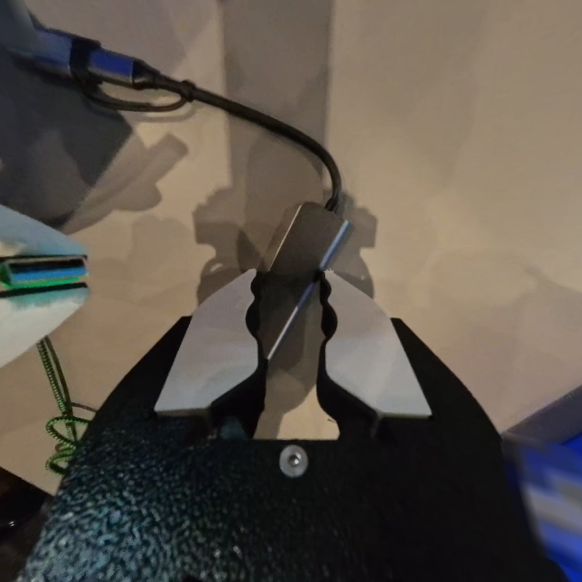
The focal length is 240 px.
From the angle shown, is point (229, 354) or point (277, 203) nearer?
point (229, 354)

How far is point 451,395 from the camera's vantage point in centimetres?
6.7

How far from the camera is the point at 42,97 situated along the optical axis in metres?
0.118

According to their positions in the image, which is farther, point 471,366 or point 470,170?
point 471,366

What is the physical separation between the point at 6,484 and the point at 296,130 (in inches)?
14.56

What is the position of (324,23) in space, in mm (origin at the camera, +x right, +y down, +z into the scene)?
(15, -117, 107)

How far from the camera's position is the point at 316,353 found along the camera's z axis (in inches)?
6.53

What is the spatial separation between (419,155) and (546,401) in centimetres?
19.7

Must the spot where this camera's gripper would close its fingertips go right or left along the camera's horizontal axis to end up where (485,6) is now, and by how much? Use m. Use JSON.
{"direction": "right", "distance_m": 0.082}

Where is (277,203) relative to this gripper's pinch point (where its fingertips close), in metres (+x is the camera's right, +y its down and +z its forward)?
(-0.008, -0.038, -0.011)

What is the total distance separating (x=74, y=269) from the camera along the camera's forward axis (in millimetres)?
68

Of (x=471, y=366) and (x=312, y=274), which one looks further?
(x=471, y=366)

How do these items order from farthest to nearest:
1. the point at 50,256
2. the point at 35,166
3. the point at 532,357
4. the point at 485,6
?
the point at 532,357 → the point at 35,166 → the point at 485,6 → the point at 50,256

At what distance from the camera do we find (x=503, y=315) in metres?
0.153

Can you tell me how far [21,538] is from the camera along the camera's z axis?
0.683ft

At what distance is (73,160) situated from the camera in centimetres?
12.7

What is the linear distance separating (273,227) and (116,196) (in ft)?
0.285

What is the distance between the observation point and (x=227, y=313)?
9.5 cm

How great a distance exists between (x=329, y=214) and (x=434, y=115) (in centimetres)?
6.7

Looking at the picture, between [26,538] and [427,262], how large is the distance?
1.279 feet

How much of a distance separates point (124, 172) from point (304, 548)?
0.164 m

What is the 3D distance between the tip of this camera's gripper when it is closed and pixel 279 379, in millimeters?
79

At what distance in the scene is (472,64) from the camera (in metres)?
0.111

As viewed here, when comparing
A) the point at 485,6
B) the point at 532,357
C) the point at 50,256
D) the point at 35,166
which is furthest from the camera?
the point at 532,357

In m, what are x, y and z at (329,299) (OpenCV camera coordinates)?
(0.016, 0.003, 0.103)

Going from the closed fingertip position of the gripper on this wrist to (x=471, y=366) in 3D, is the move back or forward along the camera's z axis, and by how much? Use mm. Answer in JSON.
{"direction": "forward", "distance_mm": 23}

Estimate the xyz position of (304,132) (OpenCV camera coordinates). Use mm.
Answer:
(7, -79, 121)
